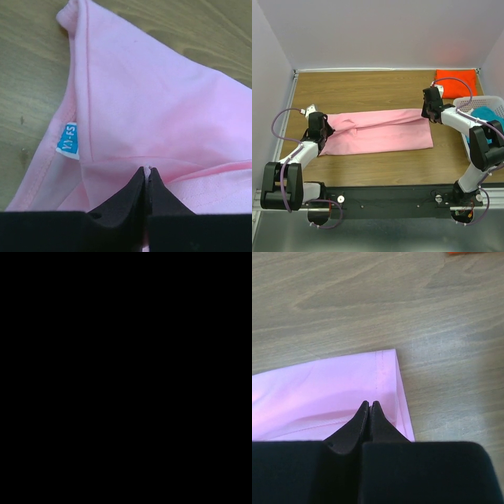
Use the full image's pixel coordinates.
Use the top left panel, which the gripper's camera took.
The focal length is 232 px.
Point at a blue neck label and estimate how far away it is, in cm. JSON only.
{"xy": [68, 141], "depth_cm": 16.4}
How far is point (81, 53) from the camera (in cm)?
15.7
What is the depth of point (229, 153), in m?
0.21
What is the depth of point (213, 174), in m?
0.19
